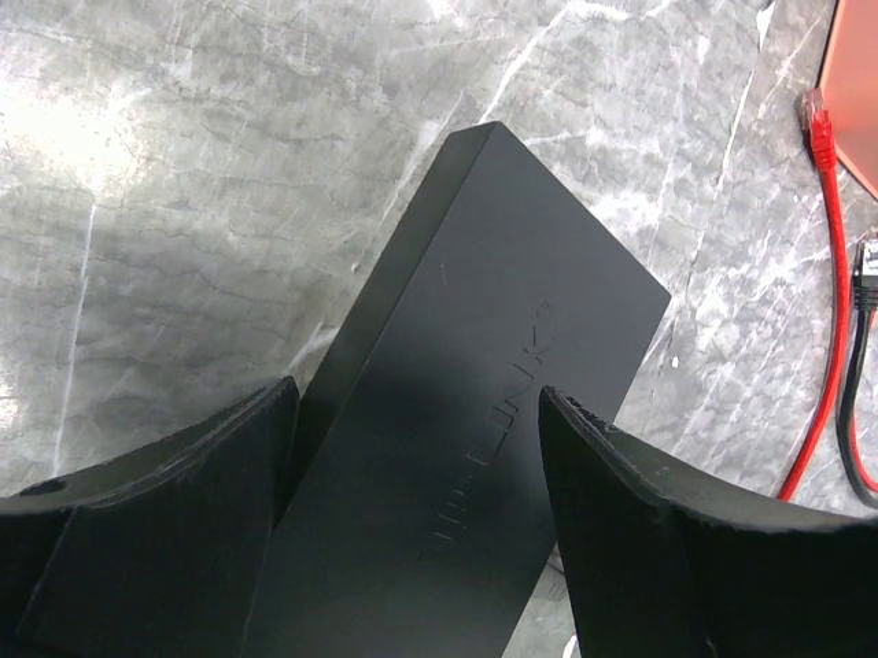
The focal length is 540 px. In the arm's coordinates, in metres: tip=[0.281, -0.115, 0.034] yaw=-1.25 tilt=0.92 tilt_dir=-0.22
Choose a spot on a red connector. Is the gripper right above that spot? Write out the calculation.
Red connector: at (818, 124)
Spot straight below the gripper: (415, 396)
Gap right in the image ≈ 0.242 m
Gap up in the image ≈ 0.109 m
Image right, in the arm's axes = (cos(yaw), sin(yaw)) = (cos(-1.25), sin(-1.25)) = (0.315, -0.949)
Image up, in the arm's axes = (-sin(yaw), cos(yaw)) = (0.949, 0.315)
Move = gap right × image right + gap up × image up = 0.242 × (0.315, -0.949) + 0.109 × (0.949, 0.315) = (0.180, -0.195) m
New position = tip + move = (0.281, -0.115) + (0.180, -0.195) = (0.461, -0.310) m
Length of the move = √(0.180² + (-0.195)²) = 0.265 m
Lined up (within 0.02 m)? 0.265 ≥ 0.02, so no
